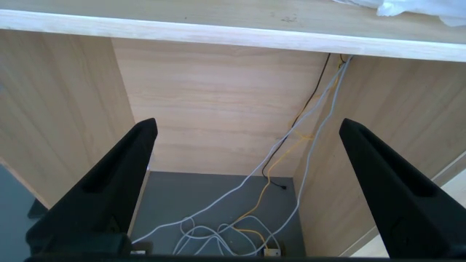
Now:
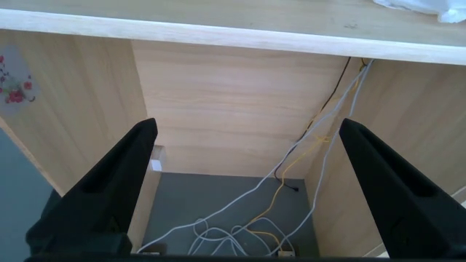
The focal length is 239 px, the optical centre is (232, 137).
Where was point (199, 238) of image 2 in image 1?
[186, 236]
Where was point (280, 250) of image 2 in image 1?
[266, 248]
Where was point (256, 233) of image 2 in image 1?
[242, 231]
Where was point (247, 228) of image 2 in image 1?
[233, 226]
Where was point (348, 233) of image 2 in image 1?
[330, 230]
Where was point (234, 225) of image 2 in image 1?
[221, 223]
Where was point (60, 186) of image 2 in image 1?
[30, 182]
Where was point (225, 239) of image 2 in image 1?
[211, 237]
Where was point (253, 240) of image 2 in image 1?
[239, 238]
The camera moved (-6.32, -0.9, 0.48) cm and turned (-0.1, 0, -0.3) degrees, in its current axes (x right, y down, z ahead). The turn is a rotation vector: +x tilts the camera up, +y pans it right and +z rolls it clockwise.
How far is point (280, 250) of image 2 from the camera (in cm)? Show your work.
Match in image 1: (266, 248)
Lens distortion: small
Without the rotation = (266, 248) rotated by (0.1, 0, 0.3) degrees = (265, 248)
Parallax in x = 265 − 280 = -15 px
Pixels from centre = 265 − 232 = 33 px
Depth = (focal length × move right − pixels from centre × move ahead) ÷ parallax = (239 × (-6.32) − 33 × 0.48) ÷ (-15) = (-1510.48 − 15.84) ÷ (-15) = -1526.32 ÷ (-15) = 101.8 cm
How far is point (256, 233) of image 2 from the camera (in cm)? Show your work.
Match in image 1: (242, 231)
Lens distortion: small
Without the rotation = (242, 231) rotated by (0.1, 0, 0.3) degrees = (242, 231)
Parallax in x = 242 − 256 = -14 px
Pixels from centre = 242 − 232 = 10 px
Depth = (focal length × move right − pixels from centre × move ahead) ÷ parallax = (239 × (-6.32) − 10 × 0.48) ÷ (-14) = (-1510.48 − 4.8) ÷ (-14) = -1515.28 ÷ (-14) = 108.2 cm
